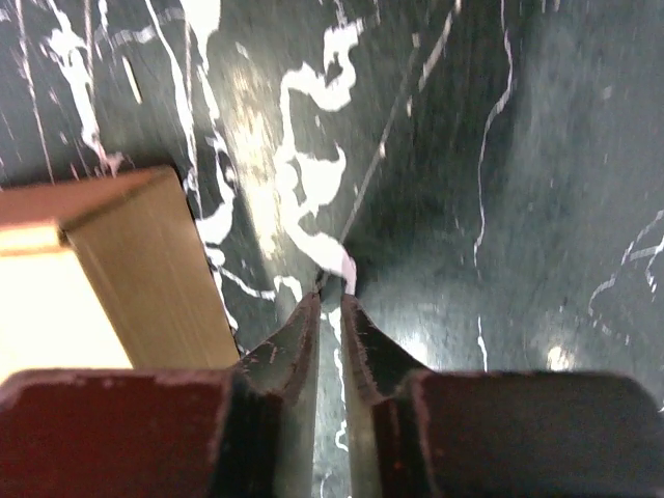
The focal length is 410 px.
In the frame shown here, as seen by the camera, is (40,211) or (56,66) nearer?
(40,211)

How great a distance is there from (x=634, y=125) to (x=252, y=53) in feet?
0.35

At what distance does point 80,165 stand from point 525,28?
0.486ft

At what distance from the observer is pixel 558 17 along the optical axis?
3.97 inches

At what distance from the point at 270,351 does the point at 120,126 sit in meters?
0.10

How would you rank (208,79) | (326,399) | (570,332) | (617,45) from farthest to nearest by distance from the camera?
(326,399) > (570,332) > (208,79) > (617,45)

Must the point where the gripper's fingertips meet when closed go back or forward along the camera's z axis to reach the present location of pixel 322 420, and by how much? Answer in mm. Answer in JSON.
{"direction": "forward", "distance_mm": 38}

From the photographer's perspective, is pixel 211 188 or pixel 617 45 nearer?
pixel 617 45

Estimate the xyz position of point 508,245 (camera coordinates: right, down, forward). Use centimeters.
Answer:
(5.6, -0.3, 13.2)

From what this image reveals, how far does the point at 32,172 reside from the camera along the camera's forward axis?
5.85 inches

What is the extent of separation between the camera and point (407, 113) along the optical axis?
0.387ft

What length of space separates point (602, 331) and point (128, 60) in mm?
180

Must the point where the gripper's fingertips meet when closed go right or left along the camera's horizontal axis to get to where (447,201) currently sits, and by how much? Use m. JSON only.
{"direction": "right", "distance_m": 0.037}

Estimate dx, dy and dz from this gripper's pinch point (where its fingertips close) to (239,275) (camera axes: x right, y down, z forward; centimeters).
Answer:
(-3.5, -1.1, 0.6)

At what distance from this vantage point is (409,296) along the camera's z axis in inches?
5.80

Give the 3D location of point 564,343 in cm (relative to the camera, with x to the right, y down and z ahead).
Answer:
(8.3, 3.3, 14.6)

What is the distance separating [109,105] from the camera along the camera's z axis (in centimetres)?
13.1

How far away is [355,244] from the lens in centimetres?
14.1

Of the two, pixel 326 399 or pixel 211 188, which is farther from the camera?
pixel 326 399

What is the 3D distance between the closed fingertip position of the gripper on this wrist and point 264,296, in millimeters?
28

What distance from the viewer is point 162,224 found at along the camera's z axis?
12.8 cm

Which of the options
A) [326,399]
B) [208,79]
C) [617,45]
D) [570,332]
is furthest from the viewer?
[326,399]

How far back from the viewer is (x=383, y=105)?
0.12 meters

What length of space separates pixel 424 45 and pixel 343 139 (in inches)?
1.34

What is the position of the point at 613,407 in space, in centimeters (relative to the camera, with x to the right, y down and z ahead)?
(2.2, 1.2, 3.2)

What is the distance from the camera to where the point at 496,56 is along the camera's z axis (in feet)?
0.35

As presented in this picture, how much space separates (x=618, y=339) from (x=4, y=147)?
230mm
